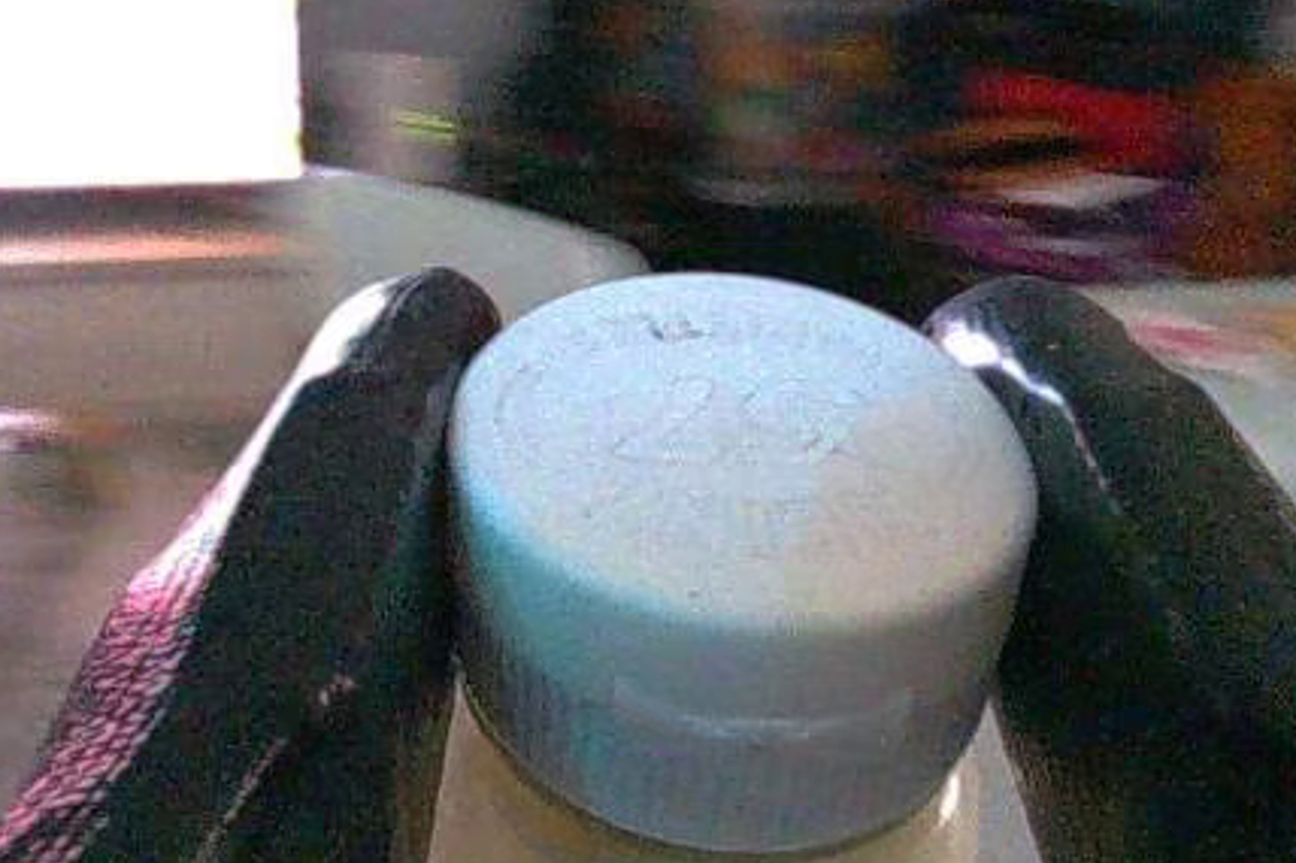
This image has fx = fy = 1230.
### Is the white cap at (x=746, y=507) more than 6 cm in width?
no

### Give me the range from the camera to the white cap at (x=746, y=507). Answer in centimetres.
Looks like 6.9 cm.

